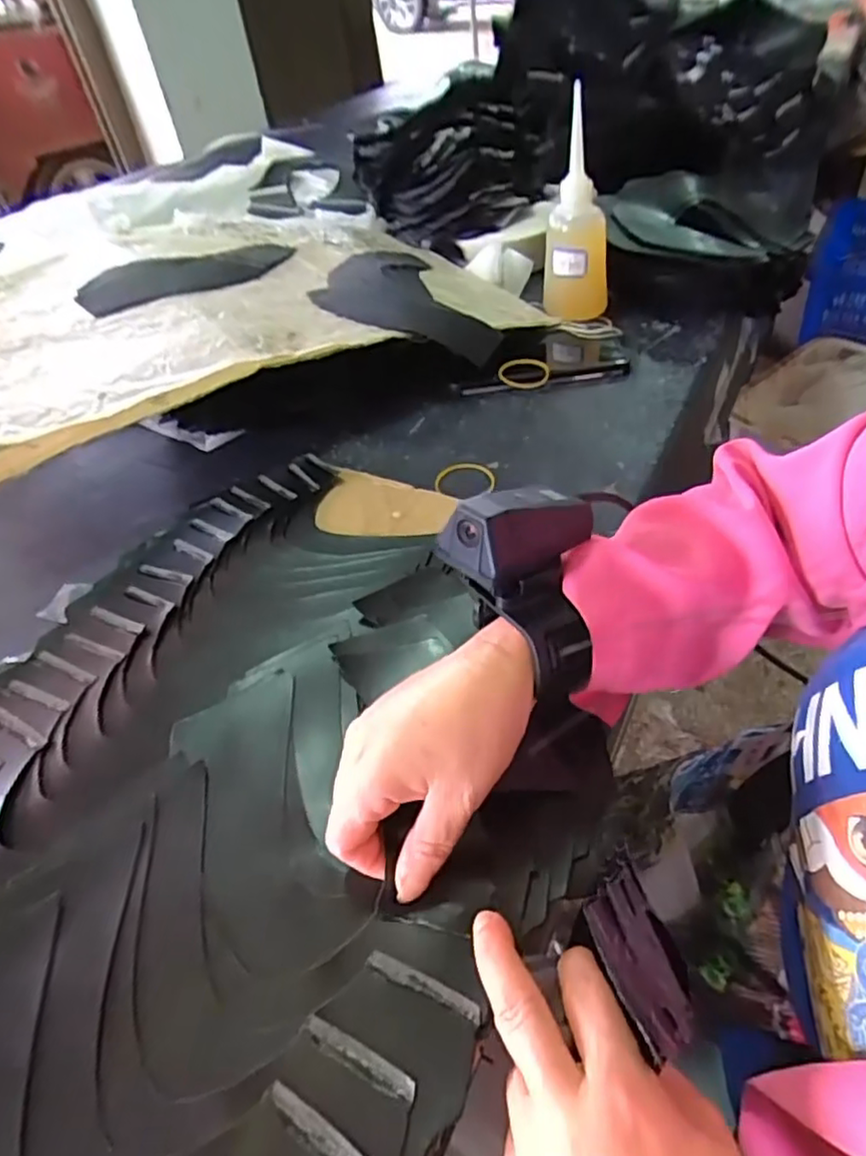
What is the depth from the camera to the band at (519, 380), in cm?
56.6
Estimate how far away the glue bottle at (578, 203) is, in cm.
62.7
